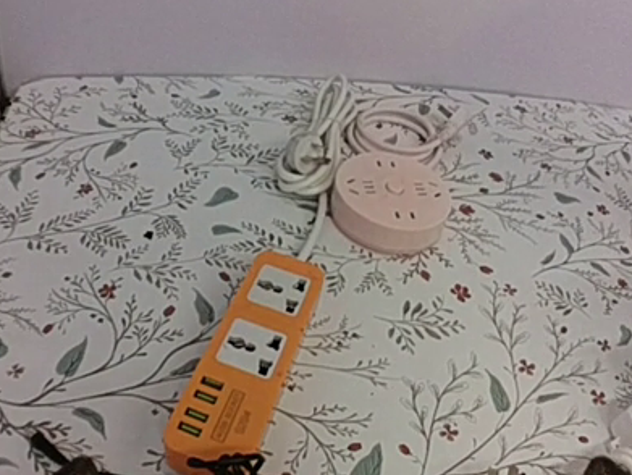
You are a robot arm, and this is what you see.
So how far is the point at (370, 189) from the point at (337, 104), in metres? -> About 0.12 metres
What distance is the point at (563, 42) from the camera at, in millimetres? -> About 643 millimetres
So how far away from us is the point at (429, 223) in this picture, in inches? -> About 17 inches
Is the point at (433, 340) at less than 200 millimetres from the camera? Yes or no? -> No
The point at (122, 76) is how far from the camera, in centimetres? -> About 57 centimetres
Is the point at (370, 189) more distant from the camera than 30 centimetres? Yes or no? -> Yes
